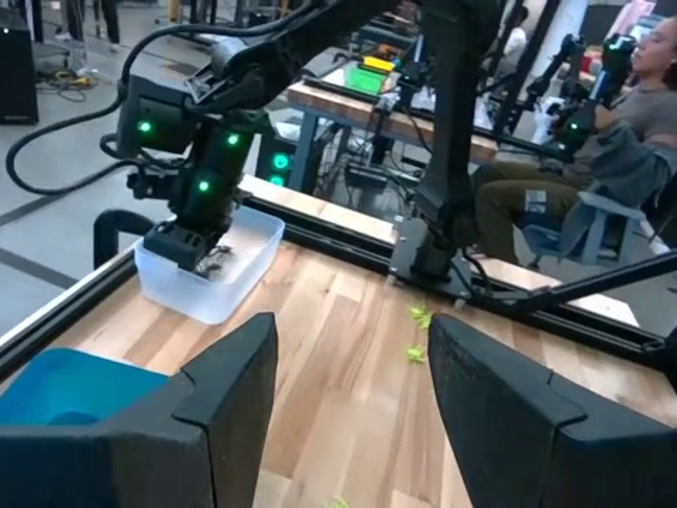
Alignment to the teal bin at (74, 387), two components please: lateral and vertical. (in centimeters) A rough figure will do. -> left by 22, then down by 18
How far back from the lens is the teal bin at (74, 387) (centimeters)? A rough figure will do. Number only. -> 39
